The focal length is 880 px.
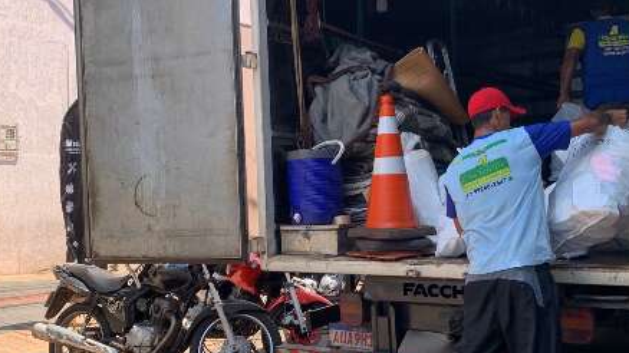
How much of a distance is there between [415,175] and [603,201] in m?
1.20

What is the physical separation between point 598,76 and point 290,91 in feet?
9.69

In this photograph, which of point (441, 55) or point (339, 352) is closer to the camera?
point (339, 352)

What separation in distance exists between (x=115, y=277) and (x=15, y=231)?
5885 millimetres

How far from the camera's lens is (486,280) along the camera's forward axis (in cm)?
415

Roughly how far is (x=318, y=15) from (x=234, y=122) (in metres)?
1.19

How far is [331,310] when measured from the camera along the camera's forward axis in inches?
230

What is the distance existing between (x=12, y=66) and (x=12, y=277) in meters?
2.80

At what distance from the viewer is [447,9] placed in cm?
770

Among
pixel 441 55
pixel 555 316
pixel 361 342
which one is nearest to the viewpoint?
pixel 555 316

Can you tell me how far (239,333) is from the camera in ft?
19.1

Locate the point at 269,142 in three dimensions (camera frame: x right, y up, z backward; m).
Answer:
(-0.26, 0.20, -5.09)

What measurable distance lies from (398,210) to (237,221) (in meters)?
0.94

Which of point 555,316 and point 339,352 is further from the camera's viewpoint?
point 339,352

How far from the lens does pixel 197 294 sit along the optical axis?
6.07m

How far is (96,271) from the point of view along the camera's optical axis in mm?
6307

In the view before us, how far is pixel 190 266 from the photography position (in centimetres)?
613

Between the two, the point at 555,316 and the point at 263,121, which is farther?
the point at 263,121

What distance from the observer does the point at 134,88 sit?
5376 mm

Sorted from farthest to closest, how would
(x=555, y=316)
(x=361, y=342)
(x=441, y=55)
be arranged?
(x=441, y=55), (x=361, y=342), (x=555, y=316)

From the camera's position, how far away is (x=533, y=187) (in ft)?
13.7

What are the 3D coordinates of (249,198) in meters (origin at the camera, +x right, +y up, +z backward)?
(-0.39, -0.13, -5.21)

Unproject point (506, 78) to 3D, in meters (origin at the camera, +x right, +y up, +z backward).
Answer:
(1.76, 0.90, -8.06)
